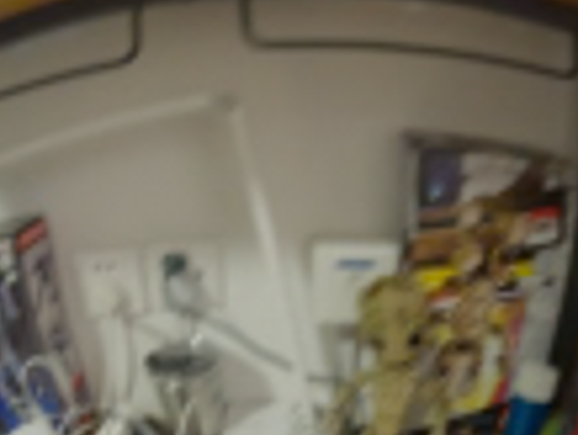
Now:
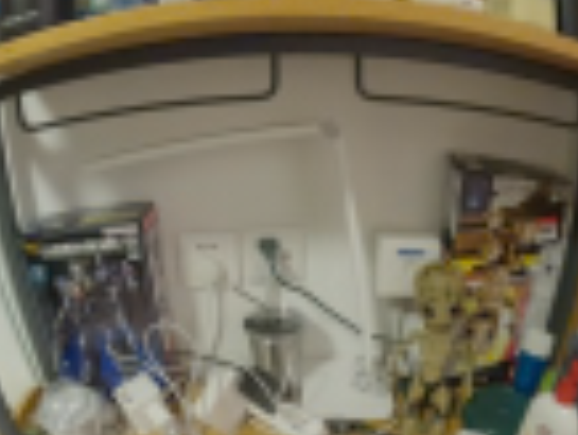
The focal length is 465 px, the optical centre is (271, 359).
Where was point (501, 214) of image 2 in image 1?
[477, 207]
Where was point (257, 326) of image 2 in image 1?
[162, 364]
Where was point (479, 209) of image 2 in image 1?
[446, 200]
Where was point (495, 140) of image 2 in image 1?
[468, 113]
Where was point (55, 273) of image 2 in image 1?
out of view
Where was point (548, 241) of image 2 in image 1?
[547, 243]
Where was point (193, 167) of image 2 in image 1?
[84, 169]
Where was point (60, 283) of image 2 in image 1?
out of view
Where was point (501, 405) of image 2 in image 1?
out of view
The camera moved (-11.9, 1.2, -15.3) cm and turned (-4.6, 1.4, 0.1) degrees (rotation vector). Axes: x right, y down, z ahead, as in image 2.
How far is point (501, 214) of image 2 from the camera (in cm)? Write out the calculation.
Match in image 1: (477, 207)
Lens distortion: too large to triangulate
Estimated depth ≈ 55.5 cm
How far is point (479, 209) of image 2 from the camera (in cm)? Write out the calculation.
Match in image 1: (446, 200)
Lens distortion: too large to triangulate
Estimated depth ≈ 55.5 cm
